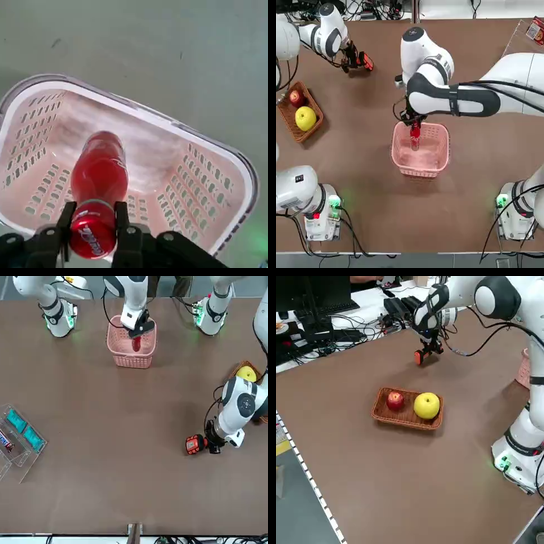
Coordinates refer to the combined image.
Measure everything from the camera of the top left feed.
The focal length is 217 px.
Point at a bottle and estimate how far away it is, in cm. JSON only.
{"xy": [100, 173], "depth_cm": 17.0}
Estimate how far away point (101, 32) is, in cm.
34.2
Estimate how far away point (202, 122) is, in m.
0.39
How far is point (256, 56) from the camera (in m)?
0.34
